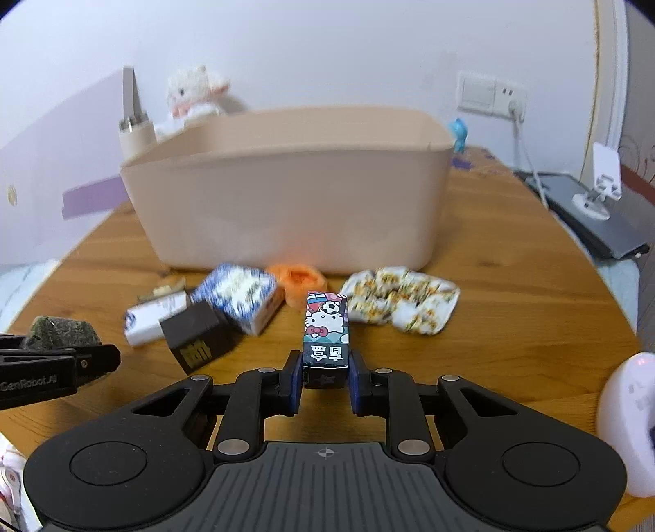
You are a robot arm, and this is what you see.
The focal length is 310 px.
Any idea how far the small Hello Kitty box at (326, 316) is from the beige plastic basket at (333, 189)? A rough figure will do. Reply in plain English.
Looks like 4 in.
Out of the small Hello Kitty box at (326, 316) and the blue figurine, which is closer in? Reply in plain English.
That's the small Hello Kitty box.
is the small Hello Kitty box at (326, 316) thinner than 0.3 in across
(Y/N)
N.
